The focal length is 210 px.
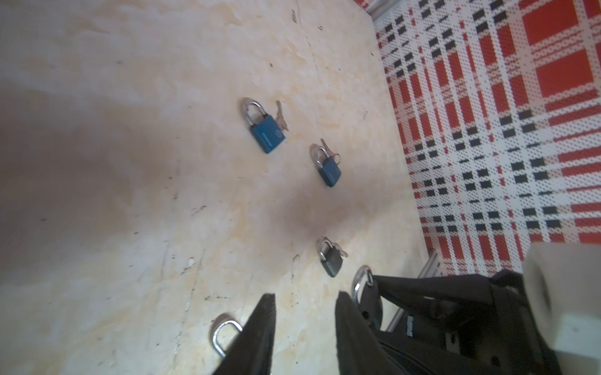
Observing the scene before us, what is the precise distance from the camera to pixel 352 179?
40.6 centimetres

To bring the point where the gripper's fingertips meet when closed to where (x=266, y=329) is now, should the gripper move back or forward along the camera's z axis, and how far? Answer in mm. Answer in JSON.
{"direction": "back", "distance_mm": 18}

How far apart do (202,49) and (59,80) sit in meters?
0.127

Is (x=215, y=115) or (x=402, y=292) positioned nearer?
(x=402, y=292)

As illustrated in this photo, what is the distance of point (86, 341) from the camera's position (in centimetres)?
14.2

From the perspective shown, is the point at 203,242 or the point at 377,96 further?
the point at 377,96

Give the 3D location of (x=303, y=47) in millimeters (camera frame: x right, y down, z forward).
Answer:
(-3, -228, 371)

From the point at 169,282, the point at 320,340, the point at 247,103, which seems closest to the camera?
the point at 169,282

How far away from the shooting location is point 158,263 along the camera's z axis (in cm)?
17.6

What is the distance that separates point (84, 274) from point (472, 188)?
2.527 feet

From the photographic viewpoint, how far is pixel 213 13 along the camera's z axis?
0.837 feet

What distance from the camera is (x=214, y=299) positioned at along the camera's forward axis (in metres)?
0.201

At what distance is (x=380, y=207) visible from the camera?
0.467 metres

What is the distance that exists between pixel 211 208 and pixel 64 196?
0.328 feet

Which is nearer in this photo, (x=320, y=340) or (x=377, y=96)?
(x=320, y=340)

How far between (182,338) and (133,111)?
0.186m

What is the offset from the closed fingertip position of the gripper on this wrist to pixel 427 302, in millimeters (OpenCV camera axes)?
(92, 31, 62)

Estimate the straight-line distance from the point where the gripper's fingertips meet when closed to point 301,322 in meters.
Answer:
0.205

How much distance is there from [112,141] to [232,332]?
0.191 m

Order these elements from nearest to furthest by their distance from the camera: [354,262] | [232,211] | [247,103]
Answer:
1. [232,211]
2. [247,103]
3. [354,262]

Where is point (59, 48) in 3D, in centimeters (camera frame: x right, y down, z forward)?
(-18.2, -9.5, 15.7)

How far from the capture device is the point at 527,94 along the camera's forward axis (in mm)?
494

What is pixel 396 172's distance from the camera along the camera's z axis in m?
0.564

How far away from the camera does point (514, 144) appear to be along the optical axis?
0.523 metres

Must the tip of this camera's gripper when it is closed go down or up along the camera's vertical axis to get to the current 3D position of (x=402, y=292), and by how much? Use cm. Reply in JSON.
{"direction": "down", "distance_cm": 2.4}

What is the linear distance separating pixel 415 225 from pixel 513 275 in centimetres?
47.3

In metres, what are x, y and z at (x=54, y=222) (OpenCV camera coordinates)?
(-0.167, 0.023, 0.141)
